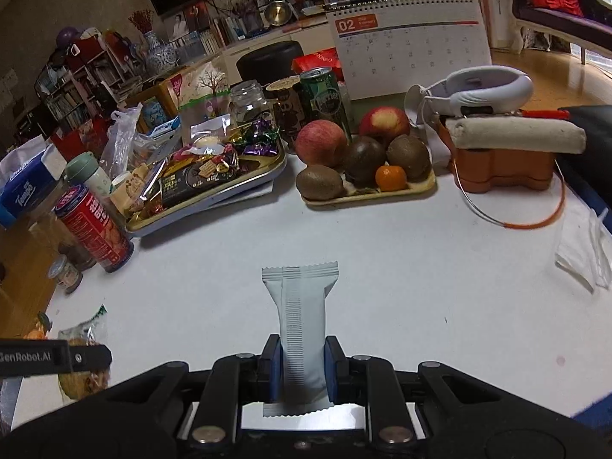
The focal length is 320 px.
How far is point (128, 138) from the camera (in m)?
0.607
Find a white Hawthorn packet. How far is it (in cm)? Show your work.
Position in the image: (300, 290)
Edges: (299, 267), (301, 414)
Span in pixels = √((301 − 299)² + (414 − 267)²) = 147 px
True span ≈ 6.8 cm
Distance from the camera = focal length × true span ÷ span in pixels = 320 × 6.8 ÷ 147 = 14.8 cm
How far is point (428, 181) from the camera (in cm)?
38.9
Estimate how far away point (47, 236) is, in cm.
47.0
